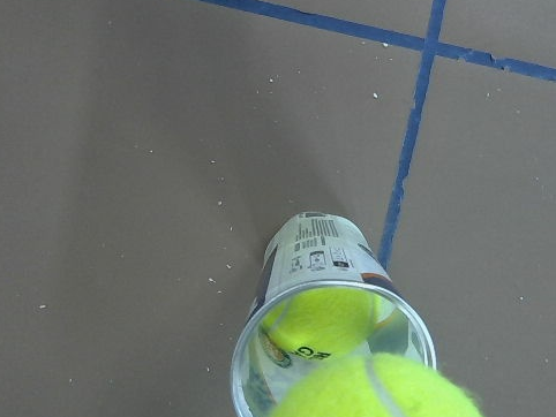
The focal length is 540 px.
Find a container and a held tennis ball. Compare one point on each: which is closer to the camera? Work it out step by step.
Container: at (315, 257), depth ≈ 24.9 cm
Held tennis ball: at (377, 408), depth ≈ 14.6 cm
Compare the depths: 14.6 < 24.9
Closer: held tennis ball
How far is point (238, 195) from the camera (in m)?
0.40
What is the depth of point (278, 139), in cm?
39.9
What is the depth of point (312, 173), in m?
0.40
